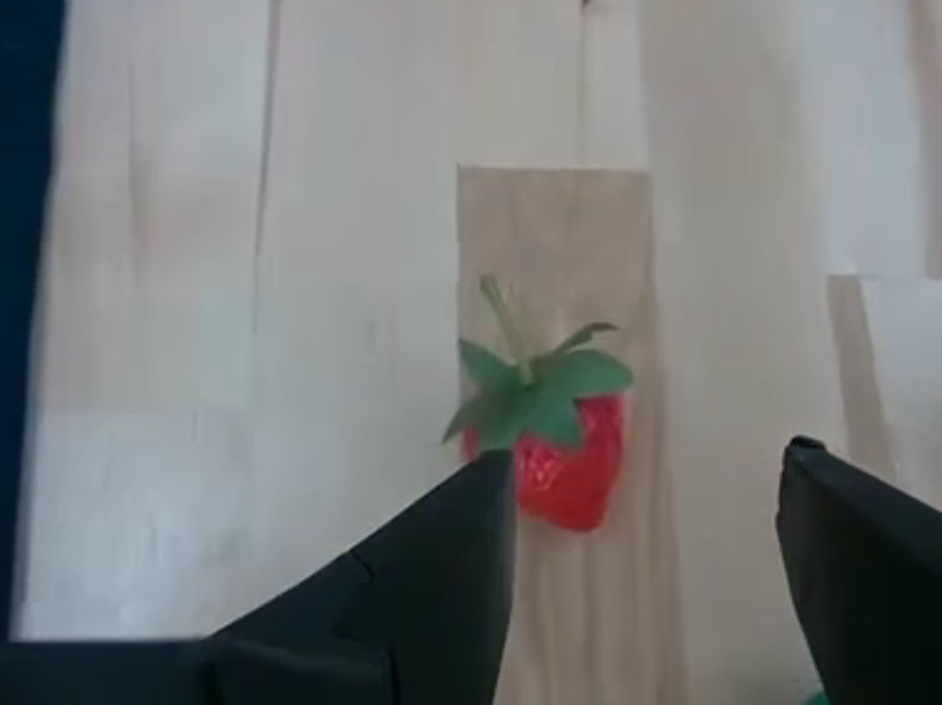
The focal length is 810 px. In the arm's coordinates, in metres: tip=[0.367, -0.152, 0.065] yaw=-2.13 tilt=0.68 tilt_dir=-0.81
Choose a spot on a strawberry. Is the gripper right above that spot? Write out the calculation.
Strawberry: at (558, 433)
Going straight down, the gripper lands at: (571, 517)
Offset right in the picture ≈ -0.005 m
Offset up in the picture ≈ 0.013 m
Picture right, in the arm's axes = (cos(yaw), sin(yaw)) = (cos(-2.13), sin(-2.13)) = (-0.531, -0.848)
Picture up, in the arm's axes = (-sin(yaw), cos(yaw)) = (0.848, -0.531)
Move = offset right * picture right + offset up * picture up = -0.005 * (-0.531, -0.848) + 0.013 * (0.848, -0.531) = (0.014, -0.003) m
Target = tip + move = (0.367, -0.152) + (0.014, -0.003) = (0.381, -0.155) m
Distance to move = sqrt(0.014^2 + (-0.003)^2) = 0.014 m
Lined up (within 0.02 m)? 0.014 < 0.02, so yes
